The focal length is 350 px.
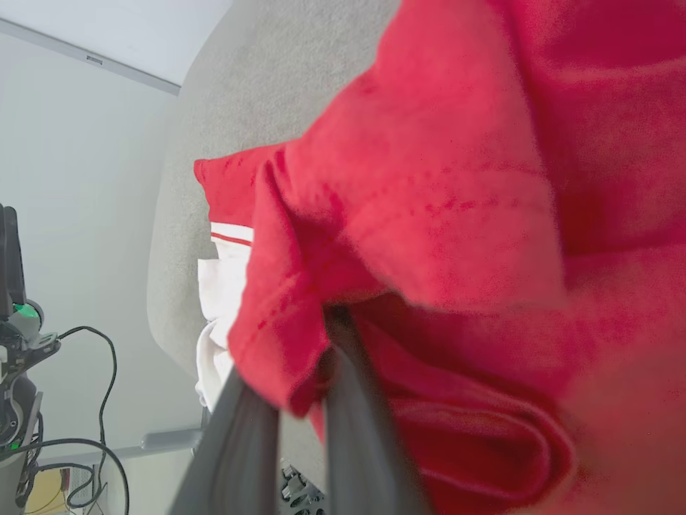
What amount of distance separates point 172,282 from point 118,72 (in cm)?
71.8

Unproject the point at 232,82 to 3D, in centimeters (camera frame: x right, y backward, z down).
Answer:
(-11.4, -34.5, -18.1)

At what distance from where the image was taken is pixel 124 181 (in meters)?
0.748

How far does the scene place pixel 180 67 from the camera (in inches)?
32.76

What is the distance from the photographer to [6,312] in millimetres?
215

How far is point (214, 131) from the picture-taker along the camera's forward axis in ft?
1.202

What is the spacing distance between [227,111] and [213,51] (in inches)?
7.05

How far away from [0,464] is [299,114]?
32.8 centimetres

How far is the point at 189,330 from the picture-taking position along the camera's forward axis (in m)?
0.356

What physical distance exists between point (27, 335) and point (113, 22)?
0.793m

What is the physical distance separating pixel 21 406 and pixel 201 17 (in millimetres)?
755

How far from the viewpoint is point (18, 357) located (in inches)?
8.40

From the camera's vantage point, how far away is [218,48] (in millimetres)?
425

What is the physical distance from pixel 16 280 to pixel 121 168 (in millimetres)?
629

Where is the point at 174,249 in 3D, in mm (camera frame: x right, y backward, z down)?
(-221, -431, -10)

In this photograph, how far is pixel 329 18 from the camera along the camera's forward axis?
22.5cm

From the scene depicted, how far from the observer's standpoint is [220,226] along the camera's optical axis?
0.275 m

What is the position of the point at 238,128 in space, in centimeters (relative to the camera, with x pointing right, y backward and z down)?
(-9.7, -31.1, -12.0)
